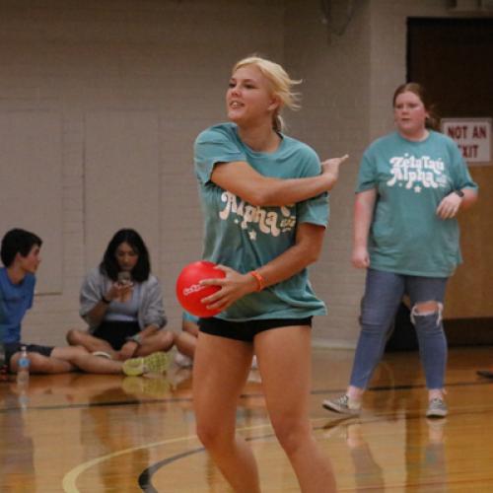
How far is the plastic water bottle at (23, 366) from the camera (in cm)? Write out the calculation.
Opposite edges: (25, 346), (22, 386)
True size: about 27.0 cm
Size in the image = sqrt((25 - 22)^2 + (386 - 346)^2) = 40 px
Focal length: about 2510 px
Depth = focal length * true size / size in the image = 2510 * 27.0 / 40 = 1694.2 cm
